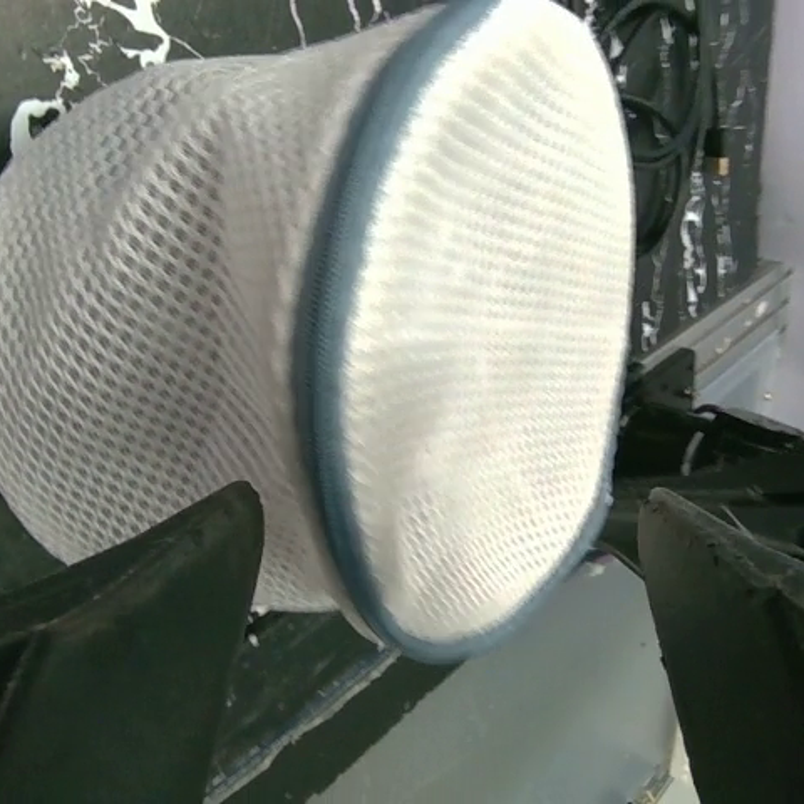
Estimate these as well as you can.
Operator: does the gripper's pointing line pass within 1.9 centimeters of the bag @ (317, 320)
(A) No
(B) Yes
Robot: (A)
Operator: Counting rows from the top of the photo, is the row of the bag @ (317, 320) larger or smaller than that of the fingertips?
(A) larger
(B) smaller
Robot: (B)
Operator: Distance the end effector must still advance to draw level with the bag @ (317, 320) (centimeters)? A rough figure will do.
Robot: 1 centimeter
